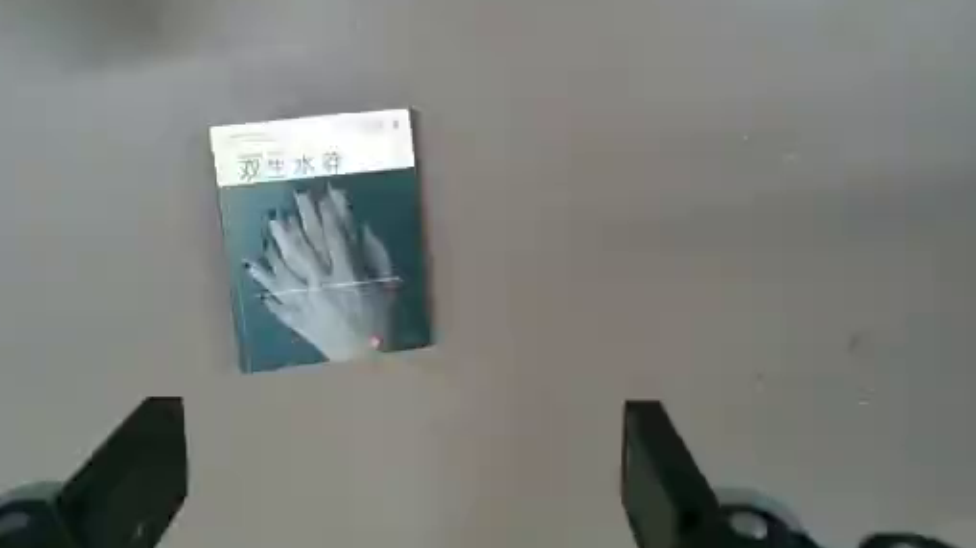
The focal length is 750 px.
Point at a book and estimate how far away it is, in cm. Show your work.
Pixel: (319, 192)
Opposite edges: (309, 117), (339, 358)
Apparent span = √((339 − 309)² + (358 − 117)²) = 243 px
True span ≈ 20.7 cm
Depth = focal length × true span ÷ apparent span = 750 × 20.7 ÷ 243 = 63.9 cm
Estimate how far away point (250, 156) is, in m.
0.610
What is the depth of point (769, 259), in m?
0.639
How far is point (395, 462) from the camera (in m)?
0.675
